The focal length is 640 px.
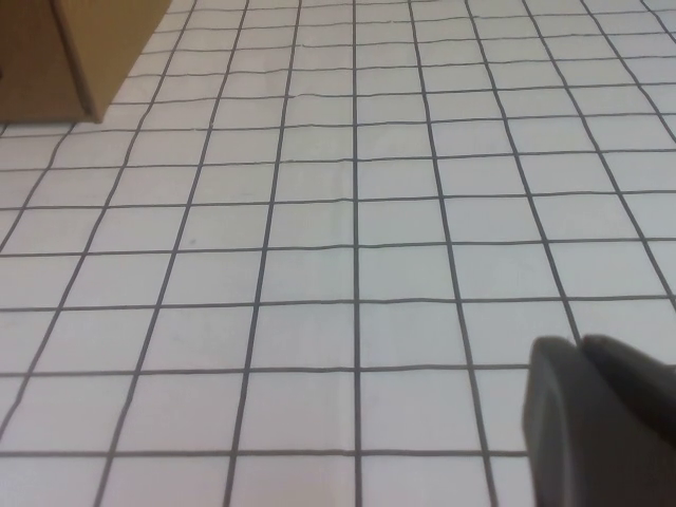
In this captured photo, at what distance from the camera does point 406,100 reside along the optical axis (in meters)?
0.432

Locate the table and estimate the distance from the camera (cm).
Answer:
[318,211], 35.2 cm

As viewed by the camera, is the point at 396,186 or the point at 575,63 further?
the point at 575,63

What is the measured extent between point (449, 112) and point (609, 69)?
4.90 inches

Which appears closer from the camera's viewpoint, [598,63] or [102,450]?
[102,450]

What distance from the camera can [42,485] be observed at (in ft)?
0.797

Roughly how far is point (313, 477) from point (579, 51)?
37.6 cm

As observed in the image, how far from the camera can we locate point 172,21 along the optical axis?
0.553m

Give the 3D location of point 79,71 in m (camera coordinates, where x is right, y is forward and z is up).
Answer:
(-0.159, 0.410, 0.121)

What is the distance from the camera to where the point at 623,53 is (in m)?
0.461

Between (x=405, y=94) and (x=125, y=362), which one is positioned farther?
(x=405, y=94)

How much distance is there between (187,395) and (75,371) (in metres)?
0.054

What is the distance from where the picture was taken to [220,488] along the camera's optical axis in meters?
0.237

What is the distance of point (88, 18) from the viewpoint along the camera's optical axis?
0.414 metres

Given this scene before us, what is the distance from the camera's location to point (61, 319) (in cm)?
30.6

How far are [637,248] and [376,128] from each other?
6.79 inches

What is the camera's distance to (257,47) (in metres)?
0.507

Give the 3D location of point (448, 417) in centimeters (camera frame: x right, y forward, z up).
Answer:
(4.7, 25.3, -6.2)
